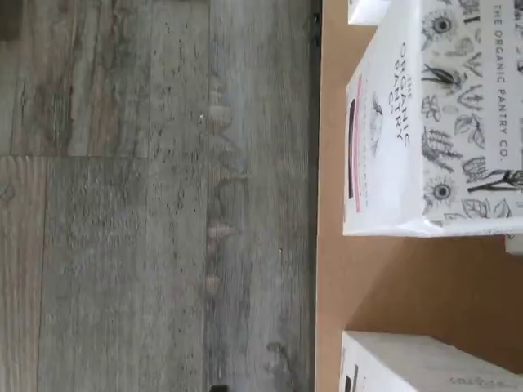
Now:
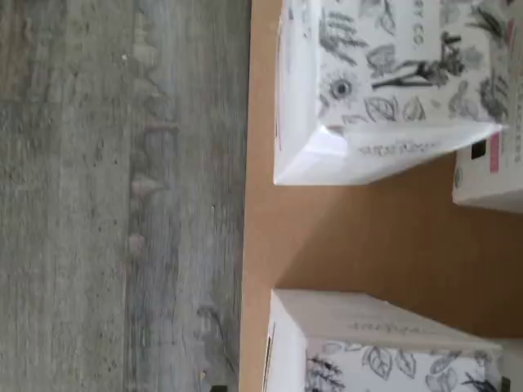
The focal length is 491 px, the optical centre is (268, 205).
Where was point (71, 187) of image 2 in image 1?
[156, 233]
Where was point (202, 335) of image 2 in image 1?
[271, 368]
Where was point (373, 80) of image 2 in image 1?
[468, 185]
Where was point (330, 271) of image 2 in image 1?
[396, 314]
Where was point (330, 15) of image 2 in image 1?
[430, 131]
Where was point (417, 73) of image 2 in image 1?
[504, 179]
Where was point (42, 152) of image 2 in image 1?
[130, 202]
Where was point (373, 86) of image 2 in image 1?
[469, 190]
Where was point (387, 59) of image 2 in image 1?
[479, 168]
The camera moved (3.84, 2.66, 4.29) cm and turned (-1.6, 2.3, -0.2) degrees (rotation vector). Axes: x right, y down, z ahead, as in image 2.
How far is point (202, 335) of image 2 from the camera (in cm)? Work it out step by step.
In image 1: (271, 368)
Lens distortion: small
With the camera's turn undone = (271, 368) rotated by (1.6, -2.3, 0.2) degrees = (251, 353)
Parallax in x = 251 − 202 = 49 px
Pixels from centre = 251 − 268 = -17 px
Depth = (focal length × move right − pixels from centre × move ahead) / parallax = (491 × 3.84 − (-17) × 4.29) / 49 = (1885.44 − (-72.93)) / 49 = 1958.37 / 49 = 40.0 cm
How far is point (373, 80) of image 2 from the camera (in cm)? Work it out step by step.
In image 1: (468, 185)
Lens distortion: small
With the camera's turn undone = (468, 185) rotated by (1.6, -2.3, 0.2) degrees = (446, 172)
Parallax in y = 172 − 80 = 92 px
Pixels from centre = 172 − 205 = -33 px
Depth = (focal length × move down − pixels from centre × move ahead) / parallax = (491 × 2.66 − (-33) × 4.29) / 92 = (1306.06 − (-141.57)) / 92 = 1447.63 / 92 = 15.7 cm
